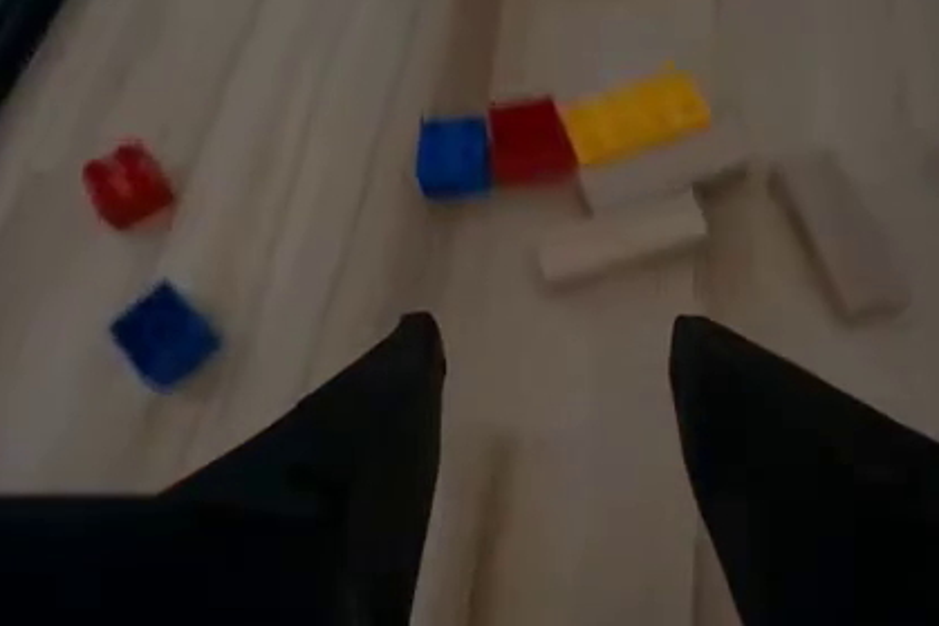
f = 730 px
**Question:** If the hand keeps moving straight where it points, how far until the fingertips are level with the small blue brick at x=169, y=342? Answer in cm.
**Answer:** 16.9

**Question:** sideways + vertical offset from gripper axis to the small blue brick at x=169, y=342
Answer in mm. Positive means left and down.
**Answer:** (148, 92)

